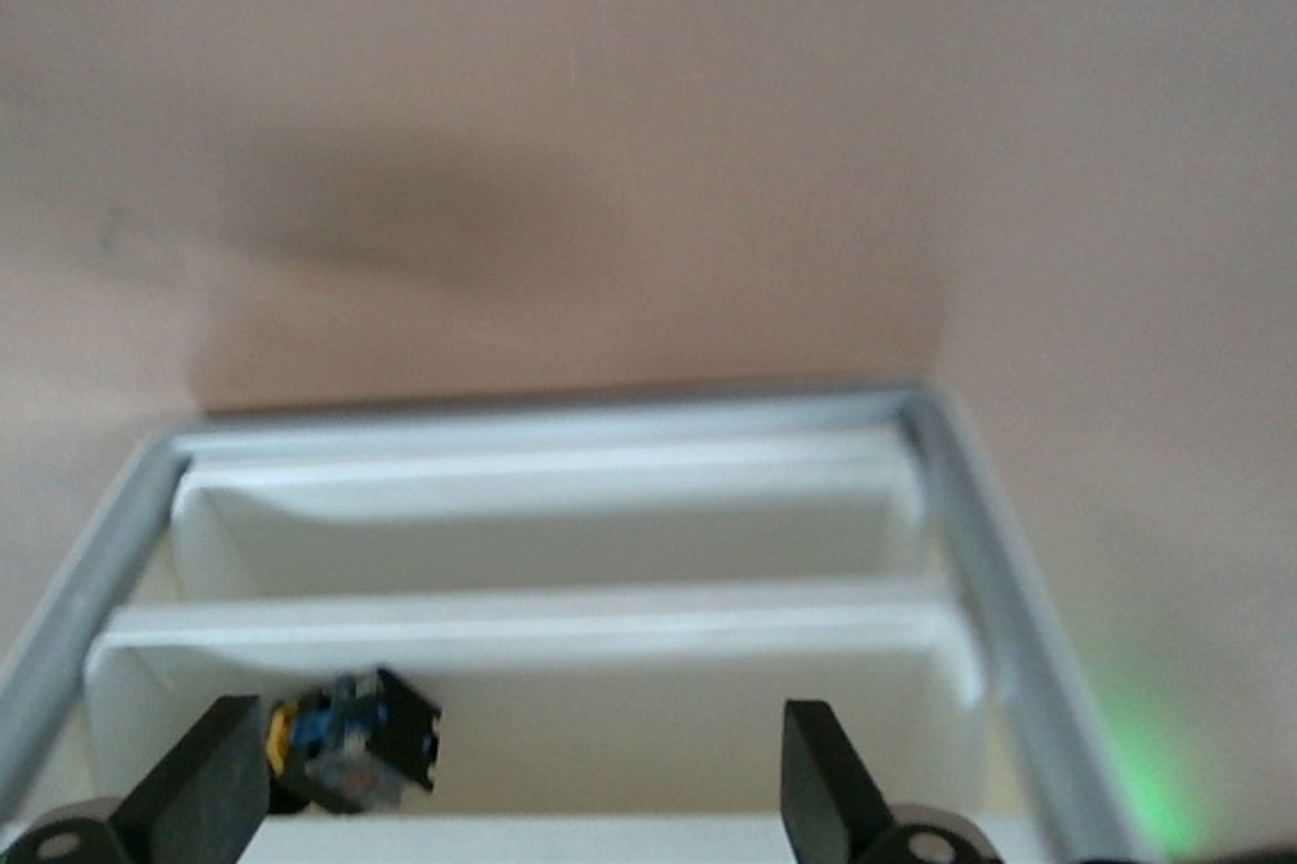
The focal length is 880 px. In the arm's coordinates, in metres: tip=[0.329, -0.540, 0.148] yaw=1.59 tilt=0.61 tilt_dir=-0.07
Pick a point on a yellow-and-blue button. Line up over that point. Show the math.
Yellow-and-blue button: pixel (348, 744)
Where the gripper would land: (572, 295)
Gap right in the image ≈ -0.063 m
Gap up in the image ≈ -0.092 m
Image right, in the arm's axes = (cos(yaw), sin(yaw)) = (cos(1.59), sin(1.59)) = (-0.019, 1.000)
Image up, in the arm's axes = (-sin(yaw), cos(yaw)) = (-1.000, -0.019)
Move = gap right * image right + gap up * image up = -0.063 * (-0.019, 1.000) + (-0.092) * (-1.000, -0.019) = (0.093, -0.061) m
Target = tip + move = (0.329, -0.540) + (0.093, -0.061) = (0.422, -0.601) m
Distance to move = sqrt(0.093^2 + (-0.061)^2) = 0.111 m
Lined up before moving (within 0.02 m)? 0.111 >= 0.02, so no
